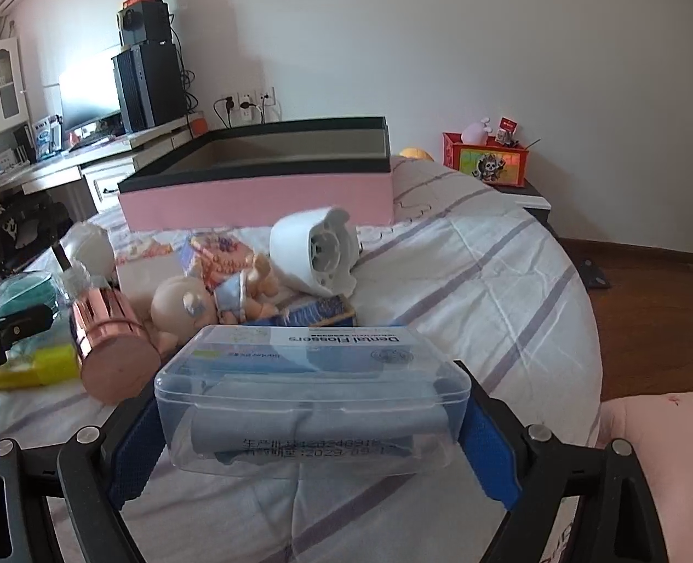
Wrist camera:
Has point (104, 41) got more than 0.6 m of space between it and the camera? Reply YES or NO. YES.
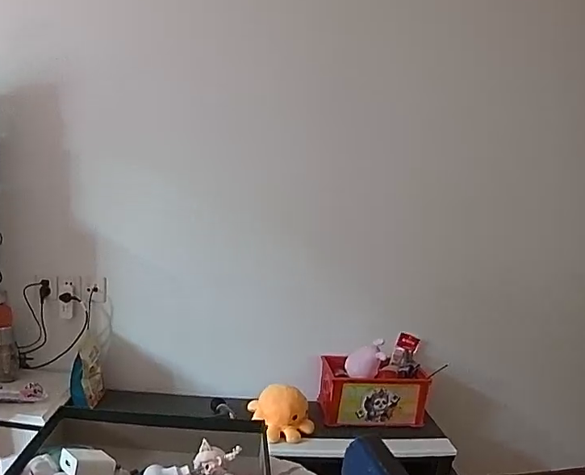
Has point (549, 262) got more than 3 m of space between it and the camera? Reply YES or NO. NO.
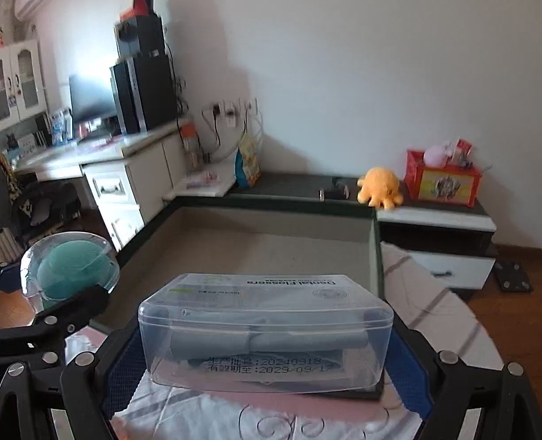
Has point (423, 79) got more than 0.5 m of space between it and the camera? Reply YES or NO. YES.
